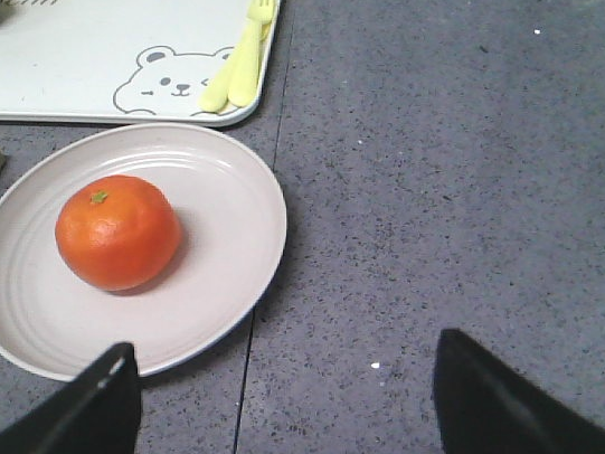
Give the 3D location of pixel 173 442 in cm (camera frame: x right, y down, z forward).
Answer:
(-6.7, 11.3, 28.8)

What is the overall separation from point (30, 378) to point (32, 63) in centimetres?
31.4

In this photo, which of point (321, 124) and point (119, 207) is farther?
point (321, 124)

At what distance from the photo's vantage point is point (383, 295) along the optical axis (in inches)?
13.21

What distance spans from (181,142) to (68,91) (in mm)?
142

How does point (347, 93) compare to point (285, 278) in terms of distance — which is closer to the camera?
point (285, 278)

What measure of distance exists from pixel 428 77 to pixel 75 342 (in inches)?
13.28

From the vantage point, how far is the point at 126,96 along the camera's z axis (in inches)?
18.27

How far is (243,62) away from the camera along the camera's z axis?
466mm

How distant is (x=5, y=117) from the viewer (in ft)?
1.462

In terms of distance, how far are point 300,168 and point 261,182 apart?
47mm

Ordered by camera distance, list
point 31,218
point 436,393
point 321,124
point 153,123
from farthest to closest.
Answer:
point 321,124
point 153,123
point 31,218
point 436,393

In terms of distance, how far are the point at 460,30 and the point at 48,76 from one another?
1.215 feet

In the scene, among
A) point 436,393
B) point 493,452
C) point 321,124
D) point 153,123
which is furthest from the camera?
point 321,124

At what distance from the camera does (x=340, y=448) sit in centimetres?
28.2

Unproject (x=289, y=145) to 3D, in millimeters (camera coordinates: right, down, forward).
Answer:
(-10, -62, 422)

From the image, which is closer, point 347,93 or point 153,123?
point 153,123

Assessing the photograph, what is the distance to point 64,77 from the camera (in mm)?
484

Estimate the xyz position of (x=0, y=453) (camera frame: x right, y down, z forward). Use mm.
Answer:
(-40, 30, 73)

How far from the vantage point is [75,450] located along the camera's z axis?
0.265 feet

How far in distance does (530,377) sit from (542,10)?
363mm

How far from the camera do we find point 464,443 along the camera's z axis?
10.0cm

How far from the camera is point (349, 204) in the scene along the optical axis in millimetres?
382
